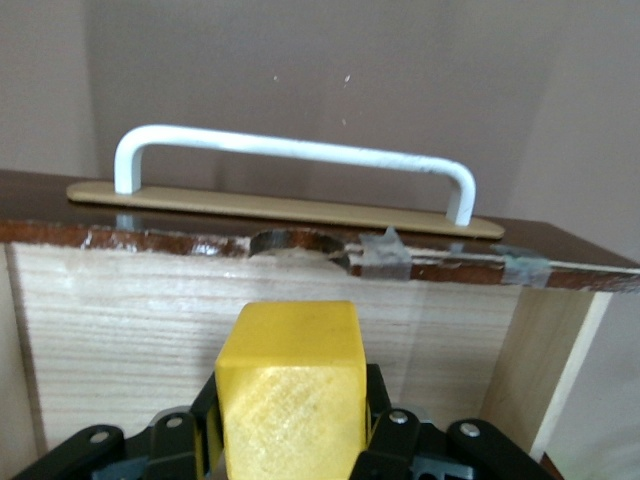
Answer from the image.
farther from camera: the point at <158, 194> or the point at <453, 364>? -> point at <453, 364>
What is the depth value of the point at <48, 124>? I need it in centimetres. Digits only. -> 28.9
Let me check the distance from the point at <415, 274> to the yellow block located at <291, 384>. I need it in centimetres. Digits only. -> 6.5
